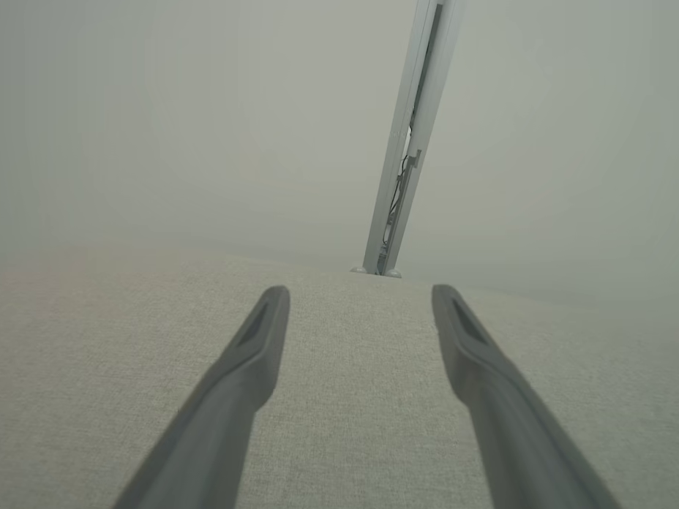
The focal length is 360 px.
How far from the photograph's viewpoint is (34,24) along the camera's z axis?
0.618 meters

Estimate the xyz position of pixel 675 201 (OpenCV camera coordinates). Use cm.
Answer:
(71.7, -11.5, 70.6)

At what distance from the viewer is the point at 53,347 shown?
27.6 centimetres

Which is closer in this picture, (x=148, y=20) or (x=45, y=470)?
(x=45, y=470)

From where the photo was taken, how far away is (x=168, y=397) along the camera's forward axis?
24.3 centimetres

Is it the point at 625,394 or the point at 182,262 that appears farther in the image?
the point at 182,262

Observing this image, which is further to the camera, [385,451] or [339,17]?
[339,17]

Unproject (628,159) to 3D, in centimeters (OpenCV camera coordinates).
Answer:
(58.3, -19.4, 68.2)

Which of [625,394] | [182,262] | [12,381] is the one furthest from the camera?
[182,262]

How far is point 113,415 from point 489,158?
2.317ft

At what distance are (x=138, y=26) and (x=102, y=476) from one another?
0.685 metres

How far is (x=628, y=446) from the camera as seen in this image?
249mm

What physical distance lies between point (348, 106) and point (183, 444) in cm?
67.5

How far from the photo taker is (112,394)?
0.789ft

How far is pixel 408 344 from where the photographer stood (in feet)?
1.085

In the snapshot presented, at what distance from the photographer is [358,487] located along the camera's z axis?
0.661 ft

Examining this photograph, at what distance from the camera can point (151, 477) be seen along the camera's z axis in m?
0.056

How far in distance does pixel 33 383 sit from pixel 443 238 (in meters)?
0.689

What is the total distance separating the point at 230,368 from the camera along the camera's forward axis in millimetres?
77

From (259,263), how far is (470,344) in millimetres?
403

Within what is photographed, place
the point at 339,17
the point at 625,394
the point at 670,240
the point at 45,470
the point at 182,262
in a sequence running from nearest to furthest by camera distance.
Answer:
the point at 45,470
the point at 625,394
the point at 182,262
the point at 339,17
the point at 670,240

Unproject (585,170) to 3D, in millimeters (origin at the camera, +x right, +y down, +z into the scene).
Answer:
(498, -171, 696)

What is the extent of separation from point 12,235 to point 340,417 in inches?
34.59
